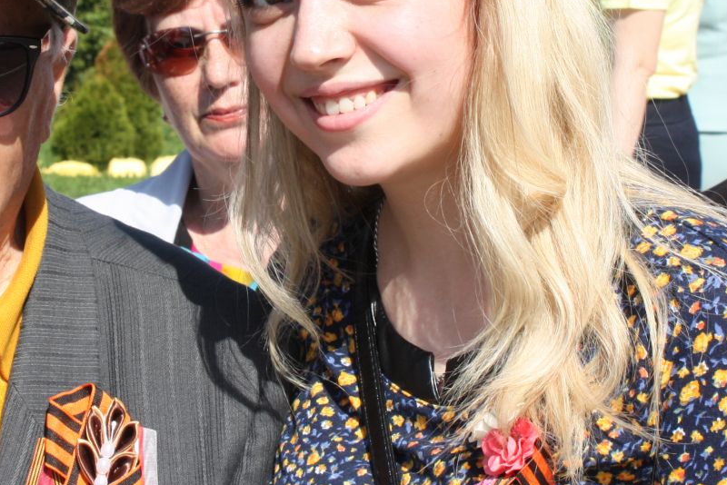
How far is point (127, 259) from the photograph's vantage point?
7.82 feet

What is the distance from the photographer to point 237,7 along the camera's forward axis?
215 cm

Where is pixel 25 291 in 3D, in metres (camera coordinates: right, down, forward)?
(-0.52, 0.07, 2.28)

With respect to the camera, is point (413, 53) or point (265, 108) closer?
point (413, 53)

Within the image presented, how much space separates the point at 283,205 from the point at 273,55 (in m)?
0.41

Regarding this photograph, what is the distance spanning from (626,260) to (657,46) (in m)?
3.09

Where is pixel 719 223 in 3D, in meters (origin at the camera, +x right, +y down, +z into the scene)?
(0.48, -0.03, 2.09)

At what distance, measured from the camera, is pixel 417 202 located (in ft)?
7.23

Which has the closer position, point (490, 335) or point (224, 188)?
point (490, 335)

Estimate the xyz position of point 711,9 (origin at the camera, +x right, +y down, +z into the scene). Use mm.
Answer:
(1246, -840, 5481)

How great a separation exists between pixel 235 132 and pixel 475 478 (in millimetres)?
1575

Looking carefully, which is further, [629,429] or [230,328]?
[230,328]

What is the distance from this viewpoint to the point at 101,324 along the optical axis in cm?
228

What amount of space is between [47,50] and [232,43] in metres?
1.23

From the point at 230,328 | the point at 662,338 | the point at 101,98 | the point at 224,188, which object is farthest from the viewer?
the point at 101,98

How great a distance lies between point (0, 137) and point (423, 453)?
0.75 meters

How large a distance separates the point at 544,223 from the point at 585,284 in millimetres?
112

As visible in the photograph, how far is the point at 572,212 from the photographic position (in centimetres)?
205

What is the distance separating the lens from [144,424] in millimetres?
2224

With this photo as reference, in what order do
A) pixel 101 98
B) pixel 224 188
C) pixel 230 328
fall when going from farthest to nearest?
pixel 101 98 > pixel 224 188 > pixel 230 328

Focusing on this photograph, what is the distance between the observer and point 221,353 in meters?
2.32

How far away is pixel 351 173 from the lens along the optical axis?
2070 mm

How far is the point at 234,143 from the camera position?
3451 millimetres
